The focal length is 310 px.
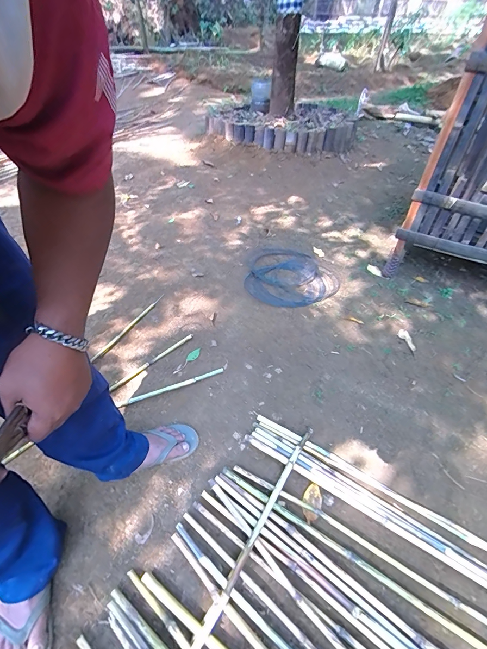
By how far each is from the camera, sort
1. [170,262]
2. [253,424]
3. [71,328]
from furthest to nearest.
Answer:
[170,262]
[253,424]
[71,328]

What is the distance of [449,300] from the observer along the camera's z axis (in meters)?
1.395

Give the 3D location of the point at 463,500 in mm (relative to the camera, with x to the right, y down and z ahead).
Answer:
(580, 464, 824)

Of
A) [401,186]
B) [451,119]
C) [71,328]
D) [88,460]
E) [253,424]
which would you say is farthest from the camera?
[401,186]

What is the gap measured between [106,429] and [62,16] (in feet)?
2.435

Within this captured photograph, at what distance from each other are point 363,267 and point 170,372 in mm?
1100

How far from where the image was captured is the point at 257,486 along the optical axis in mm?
814

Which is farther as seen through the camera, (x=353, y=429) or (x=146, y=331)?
(x=146, y=331)

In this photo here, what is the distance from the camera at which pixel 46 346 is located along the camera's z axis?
13.28 inches

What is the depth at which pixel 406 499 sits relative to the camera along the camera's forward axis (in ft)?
2.688

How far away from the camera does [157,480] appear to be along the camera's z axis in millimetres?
842

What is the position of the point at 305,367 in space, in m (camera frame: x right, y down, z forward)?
(0.225, 0.154, 1.130)

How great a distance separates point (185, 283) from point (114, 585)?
112.4 centimetres

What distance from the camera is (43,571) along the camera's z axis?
0.641 meters

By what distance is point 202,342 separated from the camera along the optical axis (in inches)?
47.99

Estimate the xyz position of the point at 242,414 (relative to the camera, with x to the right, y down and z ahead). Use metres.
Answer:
(-0.004, 0.284, 0.988)

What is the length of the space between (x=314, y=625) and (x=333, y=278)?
4.093 ft

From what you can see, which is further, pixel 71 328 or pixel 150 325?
pixel 150 325

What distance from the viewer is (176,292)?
1.449m

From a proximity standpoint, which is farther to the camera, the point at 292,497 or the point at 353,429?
the point at 353,429

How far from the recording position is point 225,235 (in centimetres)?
184.0

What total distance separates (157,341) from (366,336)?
82.2cm

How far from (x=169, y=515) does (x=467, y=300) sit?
1455mm
